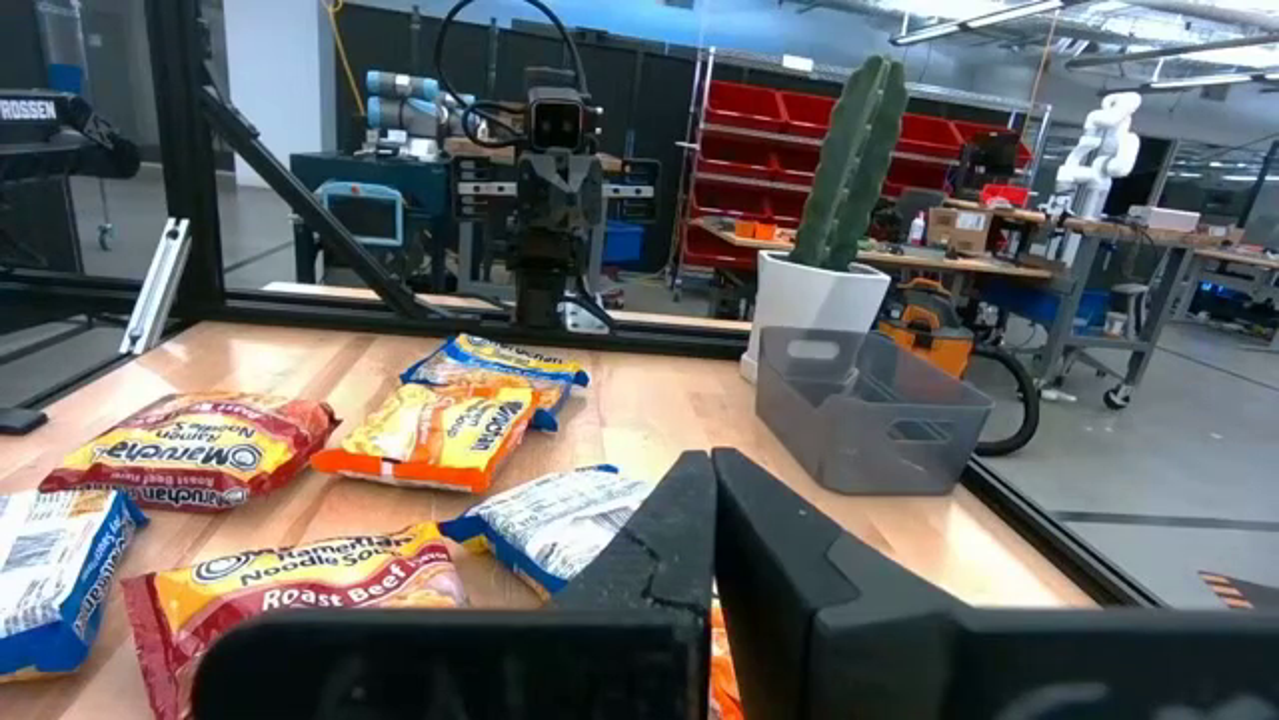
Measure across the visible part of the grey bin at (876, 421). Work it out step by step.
True span: about 19.8 cm
Edges: (755, 407), (985, 419)
Span in pixels = sqrt((985 - 755)^2 + (419 - 407)^2) = 230 px
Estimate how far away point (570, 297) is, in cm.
80.6
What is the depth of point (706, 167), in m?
4.411
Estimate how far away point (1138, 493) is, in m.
2.516
